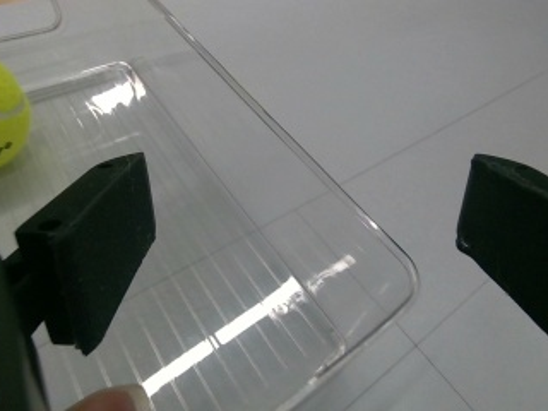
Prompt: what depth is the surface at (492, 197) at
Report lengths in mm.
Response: Around 85 millimeters.

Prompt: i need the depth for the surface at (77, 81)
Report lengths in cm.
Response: About 25 centimeters from the camera.

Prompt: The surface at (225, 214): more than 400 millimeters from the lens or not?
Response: no

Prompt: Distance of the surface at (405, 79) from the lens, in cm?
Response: Roughly 30 centimeters from the viewpoint.

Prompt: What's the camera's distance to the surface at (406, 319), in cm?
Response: That's 17 centimeters.

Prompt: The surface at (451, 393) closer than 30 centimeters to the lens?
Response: yes

